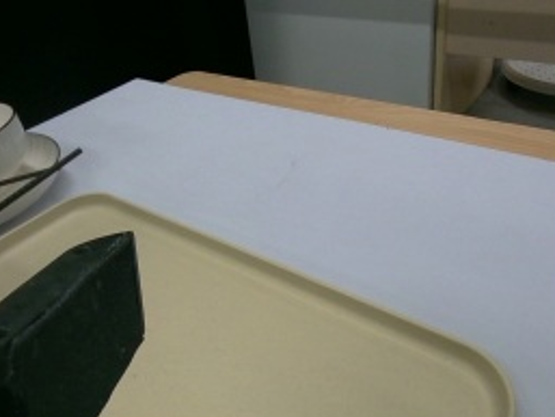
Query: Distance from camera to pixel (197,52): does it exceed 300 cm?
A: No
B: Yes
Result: A
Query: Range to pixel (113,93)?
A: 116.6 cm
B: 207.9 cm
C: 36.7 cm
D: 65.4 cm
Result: D
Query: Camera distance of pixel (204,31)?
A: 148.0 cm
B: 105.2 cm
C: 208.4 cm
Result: A
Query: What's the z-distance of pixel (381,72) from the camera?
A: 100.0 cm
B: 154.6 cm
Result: B
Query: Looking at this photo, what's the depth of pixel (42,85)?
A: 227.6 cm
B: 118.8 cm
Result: B
